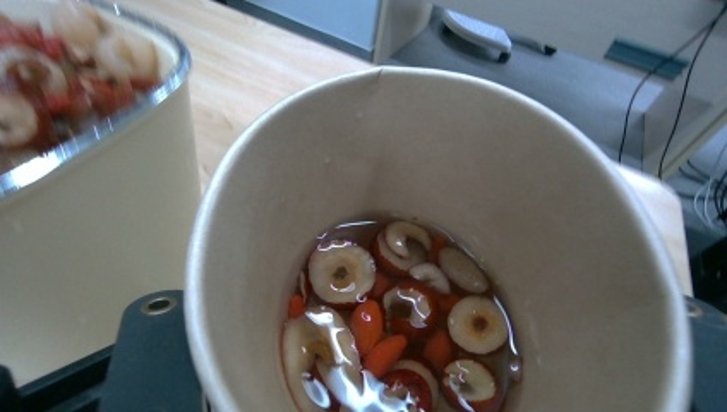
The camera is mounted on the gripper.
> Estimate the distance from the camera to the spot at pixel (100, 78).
approx. 6.4 inches
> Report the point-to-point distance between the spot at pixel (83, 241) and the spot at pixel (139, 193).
approx. 1.0 inches
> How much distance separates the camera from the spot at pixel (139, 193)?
approx. 5.9 inches
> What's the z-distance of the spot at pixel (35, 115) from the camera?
approx. 4.6 inches
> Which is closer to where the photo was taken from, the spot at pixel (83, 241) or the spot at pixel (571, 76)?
the spot at pixel (83, 241)
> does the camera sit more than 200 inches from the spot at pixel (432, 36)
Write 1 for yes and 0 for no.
0
